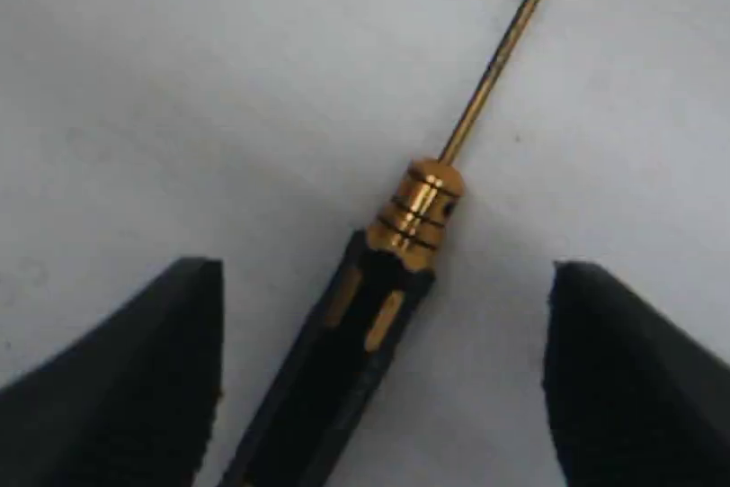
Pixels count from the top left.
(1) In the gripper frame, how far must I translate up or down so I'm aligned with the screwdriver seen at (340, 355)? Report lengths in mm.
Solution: 26 down
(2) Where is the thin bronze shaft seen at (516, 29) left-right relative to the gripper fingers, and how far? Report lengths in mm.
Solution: 27 right
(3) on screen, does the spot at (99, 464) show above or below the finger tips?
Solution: below
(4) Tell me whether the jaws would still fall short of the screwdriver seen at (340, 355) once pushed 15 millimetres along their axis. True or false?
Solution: true
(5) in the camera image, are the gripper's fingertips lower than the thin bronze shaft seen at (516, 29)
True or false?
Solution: true
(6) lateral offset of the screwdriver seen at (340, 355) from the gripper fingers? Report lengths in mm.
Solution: 8 left
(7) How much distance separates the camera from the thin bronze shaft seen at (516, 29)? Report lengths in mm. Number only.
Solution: 166
